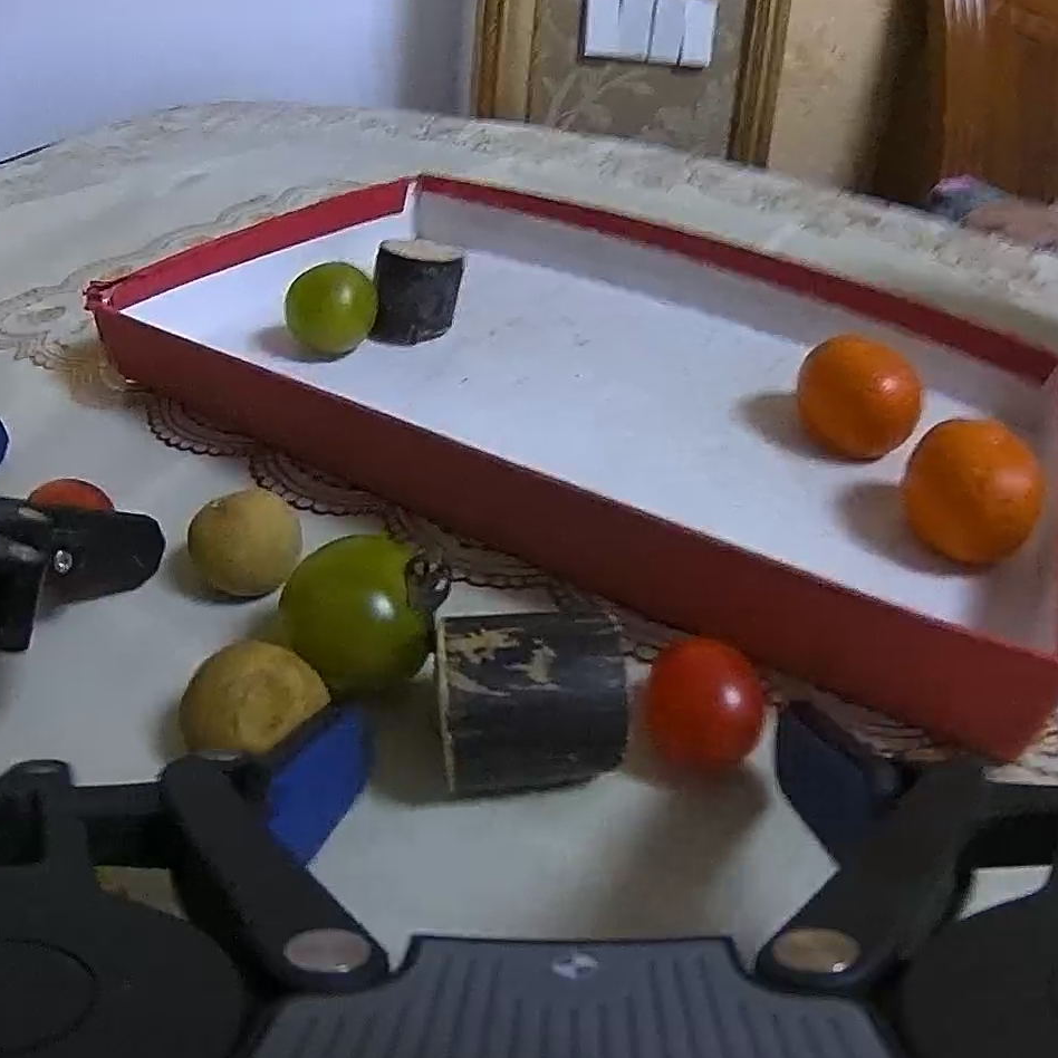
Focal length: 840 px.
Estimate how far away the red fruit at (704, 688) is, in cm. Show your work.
Real size ≈ 2.6 cm
Opposite edges: (704, 640), (704, 769)
Size in pixels = 769 - 640 = 129 px
Depth = focal length * real size / size in pixels = 840 * 2.6 / 129 = 16.9 cm
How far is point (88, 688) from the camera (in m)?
0.163
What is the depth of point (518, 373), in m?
0.295
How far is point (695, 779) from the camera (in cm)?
16.2
